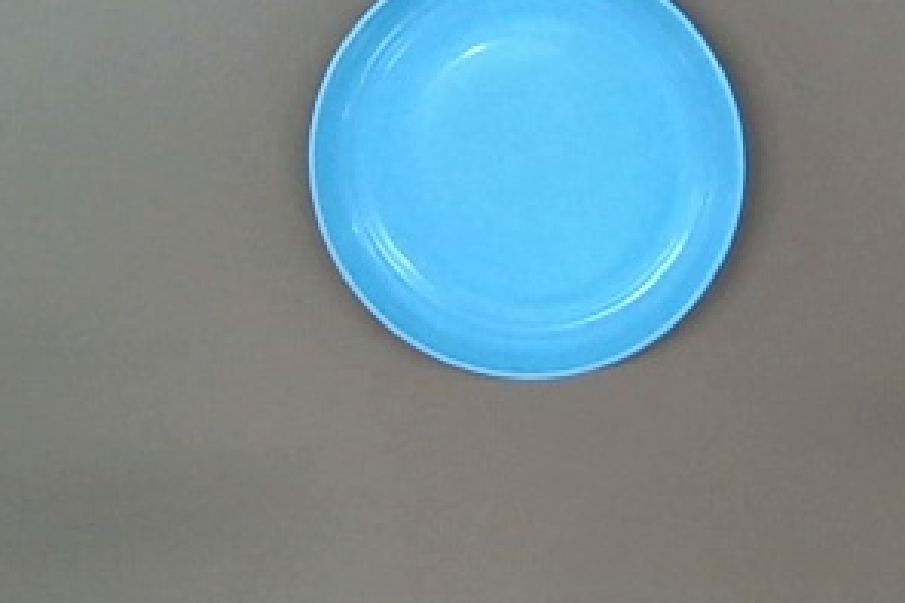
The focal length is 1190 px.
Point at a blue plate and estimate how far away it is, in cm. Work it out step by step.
Location: (524, 130)
Endpoints: (375, 11), (680, 316)
Size in pixels = √((680 − 375)² + (316 − 11)²) = 431 px
Physical size ≈ 19.9 cm
Depth = focal length × physical size / size in pixels = 1190 × 19.9 / 431 = 54.9 cm
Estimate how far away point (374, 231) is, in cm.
56.4
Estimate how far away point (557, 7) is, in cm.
54.0
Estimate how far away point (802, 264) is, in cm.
57.0
